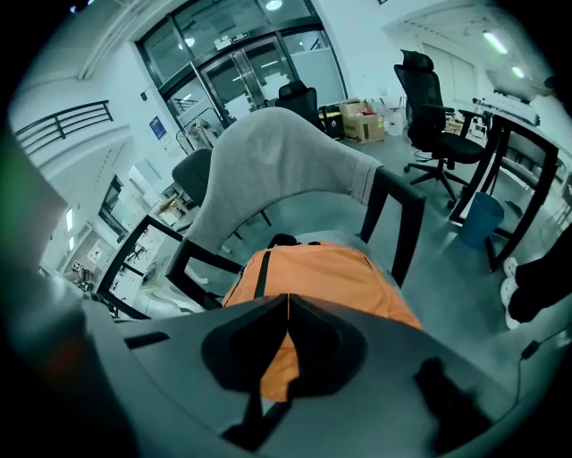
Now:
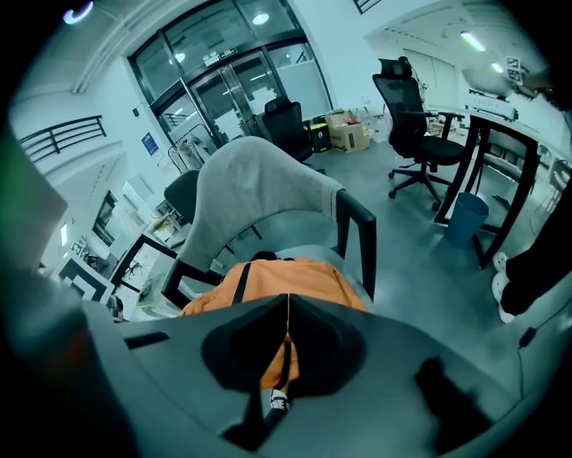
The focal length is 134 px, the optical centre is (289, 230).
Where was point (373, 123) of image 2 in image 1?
[388, 116]
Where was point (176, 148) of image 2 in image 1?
[184, 132]
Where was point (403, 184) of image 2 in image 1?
[419, 179]
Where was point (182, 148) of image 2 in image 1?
[191, 132]
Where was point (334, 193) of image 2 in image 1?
[373, 170]
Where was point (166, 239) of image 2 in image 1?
[172, 223]
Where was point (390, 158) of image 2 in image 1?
[405, 152]
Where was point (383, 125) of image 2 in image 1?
[399, 119]
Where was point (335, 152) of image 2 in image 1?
[348, 142]
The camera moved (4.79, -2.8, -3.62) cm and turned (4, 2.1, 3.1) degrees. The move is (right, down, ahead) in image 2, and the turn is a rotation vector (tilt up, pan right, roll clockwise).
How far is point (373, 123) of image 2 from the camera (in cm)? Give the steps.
In image 1: (388, 116)
Lens distortion: too large to triangulate
Estimated depth ≈ 192.7 cm
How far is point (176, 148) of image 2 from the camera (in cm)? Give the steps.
In image 1: (184, 132)
Lens distortion: too large to triangulate
Estimated depth ≈ 202.7 cm
